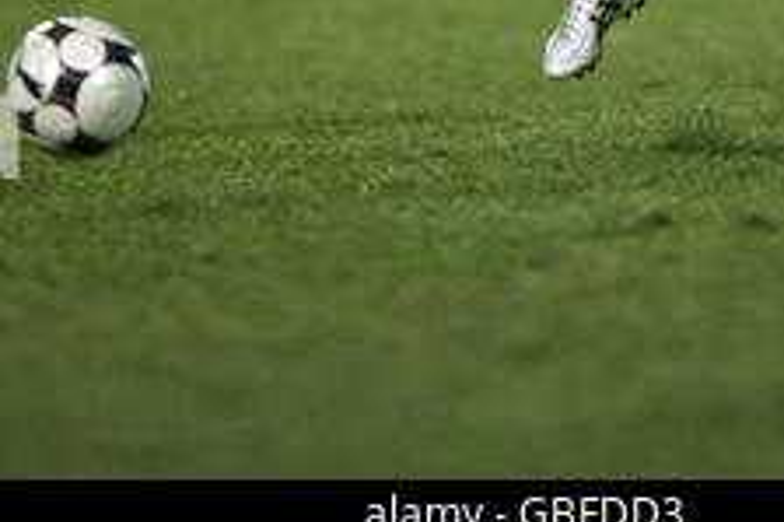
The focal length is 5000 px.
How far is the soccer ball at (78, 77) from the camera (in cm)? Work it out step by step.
Edge pixels: (5, 85), (150, 85)
Actual size ≈ 29.3 cm
Size in the image = 150 − 5 = 145 px
Distance = focal length × actual size / size in the image = 5000 × 29.3 / 145 = 1010.3 cm
